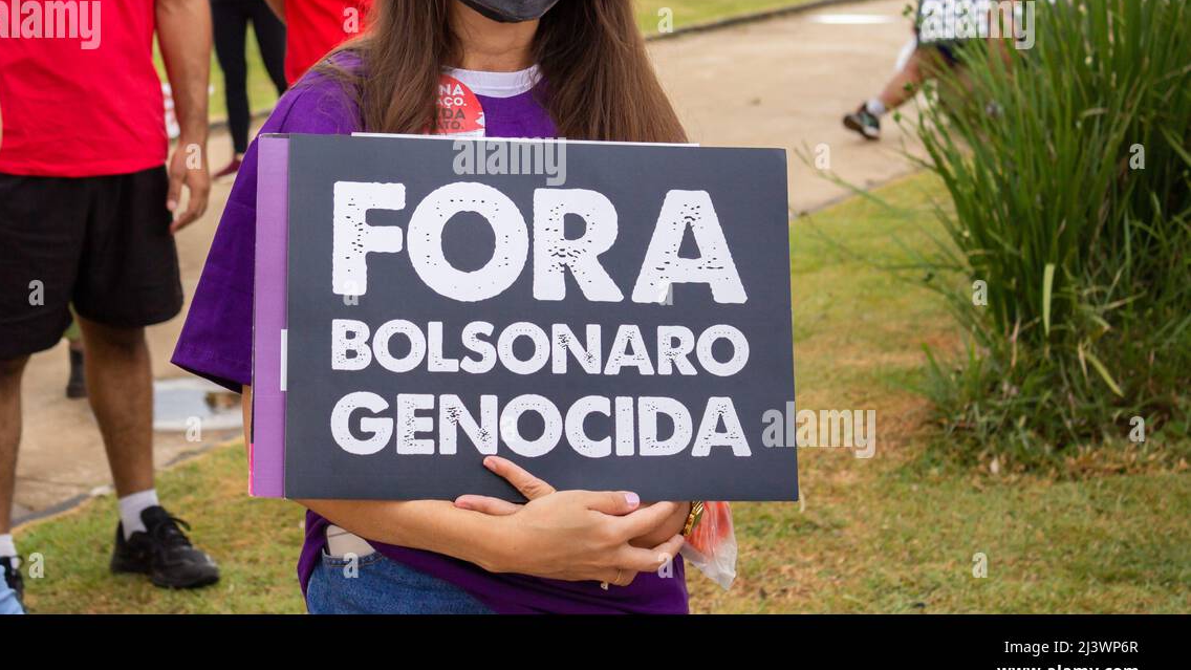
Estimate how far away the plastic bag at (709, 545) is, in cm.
227.9
